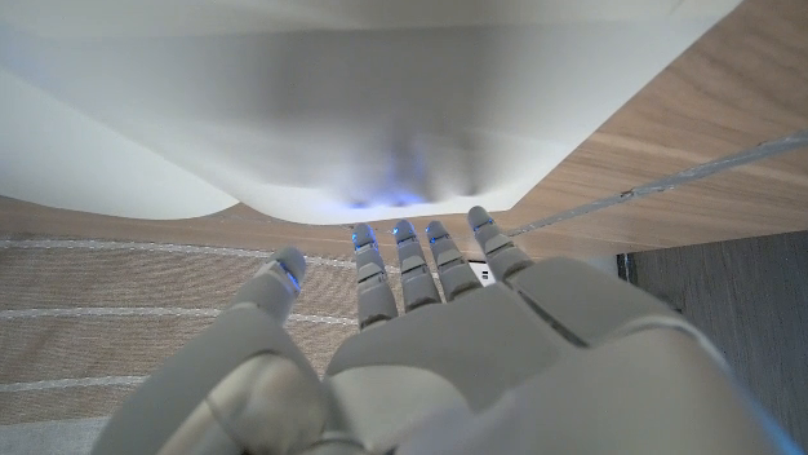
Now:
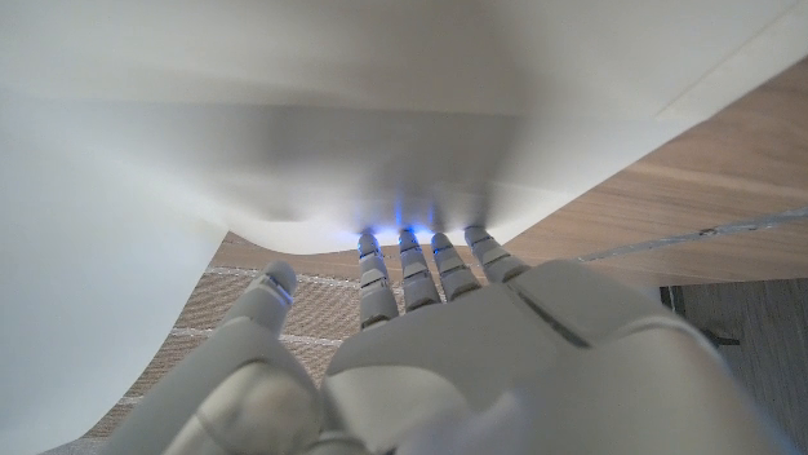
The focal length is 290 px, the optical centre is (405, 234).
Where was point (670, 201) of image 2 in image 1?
[591, 163]
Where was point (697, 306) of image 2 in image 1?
[647, 276]
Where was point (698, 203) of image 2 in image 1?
[614, 166]
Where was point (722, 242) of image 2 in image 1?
[643, 205]
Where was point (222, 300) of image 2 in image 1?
[190, 278]
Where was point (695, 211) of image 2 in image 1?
[612, 173]
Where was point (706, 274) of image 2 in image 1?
[640, 239]
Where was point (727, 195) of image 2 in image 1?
[633, 158]
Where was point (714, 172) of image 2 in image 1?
[617, 136]
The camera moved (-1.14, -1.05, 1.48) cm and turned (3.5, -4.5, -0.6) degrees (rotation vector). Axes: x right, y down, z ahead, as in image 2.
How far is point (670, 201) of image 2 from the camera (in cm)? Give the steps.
Match in image 1: (591, 163)
Lens distortion: small
With the camera's turn undone = (591, 163) rotated by (-3.5, 4.5, 0.6) degrees = (623, 180)
Parallax in x = 623 - 670 = -47 px
Pixels from centre = 623 - 405 = 218 px
Depth = (focal length · move right - pixels from centre · move ahead) / parallax = (290 · (-1.14) - 218 · 1.48) / (-47) = (-330.6 - 322.64) / (-47) = -653.24 / (-47) = 13.9 cm
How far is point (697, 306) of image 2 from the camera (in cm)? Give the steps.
Match in image 1: (647, 276)
Lens distortion: small
With the camera's turn undone = (647, 276) rotated by (-3.5, 4.5, 0.6) degrees = (691, 301)
Parallax in x = 691 - 697 = -6 px, too small to triangulate
Estimated depth ≈ 142.2 cm
